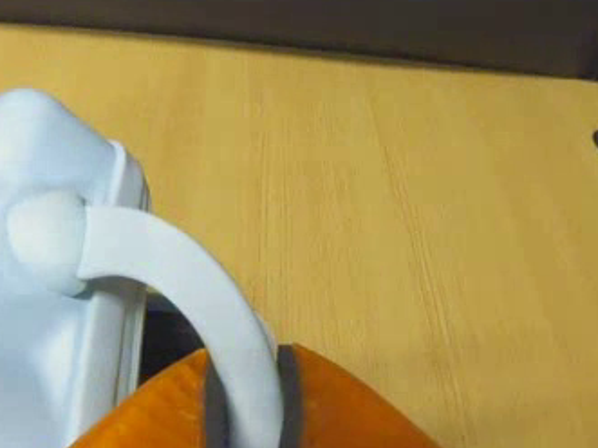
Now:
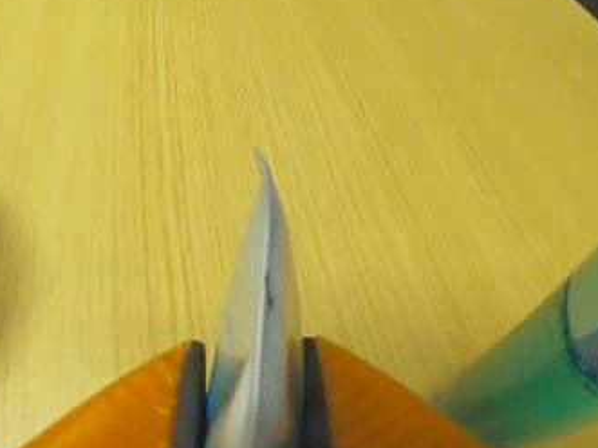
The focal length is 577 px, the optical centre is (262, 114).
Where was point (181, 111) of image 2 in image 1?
[456, 339]
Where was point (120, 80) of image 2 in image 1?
[415, 316]
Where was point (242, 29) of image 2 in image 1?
[481, 256]
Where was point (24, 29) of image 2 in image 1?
[337, 267]
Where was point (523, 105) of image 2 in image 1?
out of view
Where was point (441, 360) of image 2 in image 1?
out of view
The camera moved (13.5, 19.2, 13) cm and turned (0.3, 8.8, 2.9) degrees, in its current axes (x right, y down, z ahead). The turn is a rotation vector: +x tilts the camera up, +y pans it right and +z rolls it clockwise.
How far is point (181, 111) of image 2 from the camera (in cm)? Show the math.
Same point in image 1: (456, 339)
Lens distortion: too large to triangulate
Estimated depth ≈ 28.0 cm
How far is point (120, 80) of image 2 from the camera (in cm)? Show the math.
Same point in image 1: (415, 316)
Lens distortion: too large to triangulate
Estimated depth ≈ 28.9 cm
